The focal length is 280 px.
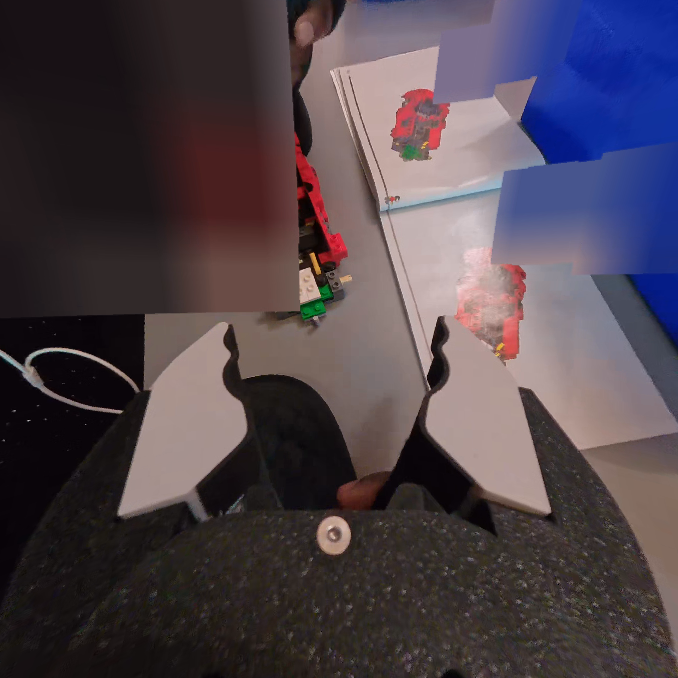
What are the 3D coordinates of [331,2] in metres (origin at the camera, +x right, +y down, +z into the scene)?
(-0.005, -0.202, 0.171)

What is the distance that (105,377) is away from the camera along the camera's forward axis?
0.192 metres

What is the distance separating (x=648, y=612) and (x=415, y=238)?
8.04 inches

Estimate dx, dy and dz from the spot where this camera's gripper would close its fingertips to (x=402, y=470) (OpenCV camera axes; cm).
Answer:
(3.5, 8.0, 0.9)

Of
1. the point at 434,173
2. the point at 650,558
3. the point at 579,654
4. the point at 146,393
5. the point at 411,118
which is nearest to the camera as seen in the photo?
the point at 579,654

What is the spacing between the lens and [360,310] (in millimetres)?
198

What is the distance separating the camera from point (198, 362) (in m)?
0.096

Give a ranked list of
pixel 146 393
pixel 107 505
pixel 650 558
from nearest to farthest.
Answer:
pixel 107 505 < pixel 146 393 < pixel 650 558

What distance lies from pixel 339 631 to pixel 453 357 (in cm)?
7.8

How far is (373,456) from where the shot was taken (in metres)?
0.167

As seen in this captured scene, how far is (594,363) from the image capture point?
0.174 m

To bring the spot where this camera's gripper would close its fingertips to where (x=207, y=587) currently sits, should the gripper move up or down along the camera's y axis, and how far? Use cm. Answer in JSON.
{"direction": "down", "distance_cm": 4.8}

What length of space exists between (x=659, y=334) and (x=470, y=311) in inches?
4.43

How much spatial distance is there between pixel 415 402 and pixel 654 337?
0.153 meters

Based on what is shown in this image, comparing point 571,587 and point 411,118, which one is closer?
point 571,587

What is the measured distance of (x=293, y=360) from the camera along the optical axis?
19.0 centimetres

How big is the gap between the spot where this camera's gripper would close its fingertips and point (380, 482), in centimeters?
8.9

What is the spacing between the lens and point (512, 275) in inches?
7.73

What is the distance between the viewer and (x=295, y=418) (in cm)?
16.0

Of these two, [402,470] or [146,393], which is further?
[402,470]

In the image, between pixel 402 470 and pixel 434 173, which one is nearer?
pixel 402 470

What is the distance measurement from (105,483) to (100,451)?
0.010 metres

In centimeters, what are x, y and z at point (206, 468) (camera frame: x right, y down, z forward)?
(-3.0, 2.9, 6.4)

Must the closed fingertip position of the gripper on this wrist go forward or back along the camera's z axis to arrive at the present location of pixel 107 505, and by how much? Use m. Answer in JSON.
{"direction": "back", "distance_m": 0.086}

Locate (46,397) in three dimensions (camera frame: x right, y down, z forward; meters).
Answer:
(-0.181, 0.036, 0.175)

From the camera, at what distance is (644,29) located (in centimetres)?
14.1

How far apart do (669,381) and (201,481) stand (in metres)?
0.247
